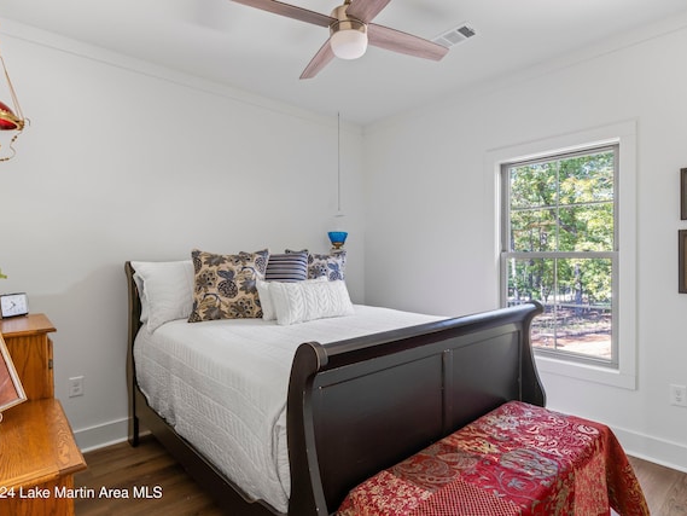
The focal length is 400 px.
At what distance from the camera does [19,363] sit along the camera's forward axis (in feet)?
5.22

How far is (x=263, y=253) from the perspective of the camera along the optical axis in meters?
2.89

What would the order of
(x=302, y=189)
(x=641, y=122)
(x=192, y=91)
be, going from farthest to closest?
(x=302, y=189) → (x=192, y=91) → (x=641, y=122)

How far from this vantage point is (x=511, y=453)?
1.48 m

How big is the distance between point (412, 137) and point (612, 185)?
5.70 ft

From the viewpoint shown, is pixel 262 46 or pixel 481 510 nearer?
pixel 481 510

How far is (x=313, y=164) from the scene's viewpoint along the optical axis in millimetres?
3862

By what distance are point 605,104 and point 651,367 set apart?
1.68 metres

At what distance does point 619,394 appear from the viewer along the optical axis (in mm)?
2507

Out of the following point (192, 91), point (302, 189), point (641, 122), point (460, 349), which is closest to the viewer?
point (460, 349)

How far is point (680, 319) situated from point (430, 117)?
2.39 meters

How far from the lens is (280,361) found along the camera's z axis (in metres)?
1.66

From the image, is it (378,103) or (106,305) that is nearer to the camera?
(106,305)

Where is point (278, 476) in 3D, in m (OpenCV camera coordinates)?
(-0.22, 0.76, 1.40)

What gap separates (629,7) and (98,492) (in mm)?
3911

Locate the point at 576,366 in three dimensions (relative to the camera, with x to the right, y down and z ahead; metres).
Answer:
(1.61, 0.75, 2.72)

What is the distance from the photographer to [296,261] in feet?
9.69

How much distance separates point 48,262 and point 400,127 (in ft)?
9.86

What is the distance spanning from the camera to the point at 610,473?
5.66 ft

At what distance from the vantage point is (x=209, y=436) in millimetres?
1830

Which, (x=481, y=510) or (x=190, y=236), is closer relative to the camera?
(x=481, y=510)

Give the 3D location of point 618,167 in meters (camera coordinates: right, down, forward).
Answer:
(1.80, -0.59, 2.56)

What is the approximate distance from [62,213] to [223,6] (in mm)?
1596
